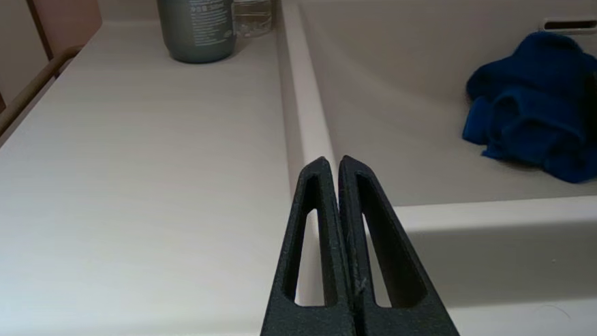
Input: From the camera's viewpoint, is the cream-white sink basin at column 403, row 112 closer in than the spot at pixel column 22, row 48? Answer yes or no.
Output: Yes.
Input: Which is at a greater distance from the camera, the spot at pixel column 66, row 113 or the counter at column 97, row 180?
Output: spot at pixel column 66, row 113
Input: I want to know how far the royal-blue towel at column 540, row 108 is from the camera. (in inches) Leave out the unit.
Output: 15.4
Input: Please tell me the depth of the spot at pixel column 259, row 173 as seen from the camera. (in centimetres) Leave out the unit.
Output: 31.6
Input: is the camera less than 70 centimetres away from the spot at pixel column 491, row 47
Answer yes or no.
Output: Yes.
